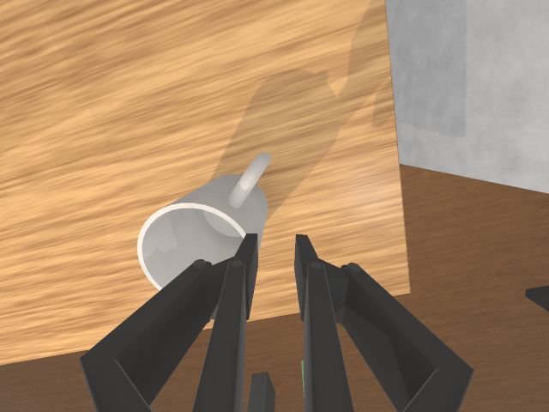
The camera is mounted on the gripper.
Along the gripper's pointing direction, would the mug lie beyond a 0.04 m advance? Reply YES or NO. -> YES.
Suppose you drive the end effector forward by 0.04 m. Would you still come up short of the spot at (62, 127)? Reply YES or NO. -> YES.
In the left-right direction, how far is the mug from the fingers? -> Left by 0.077 m.
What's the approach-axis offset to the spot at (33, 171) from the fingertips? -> 0.109 m.
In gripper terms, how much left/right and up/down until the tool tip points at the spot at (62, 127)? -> Left by 0.216 m, up by 0.075 m.
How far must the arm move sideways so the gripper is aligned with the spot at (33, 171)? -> Left by 0.263 m.
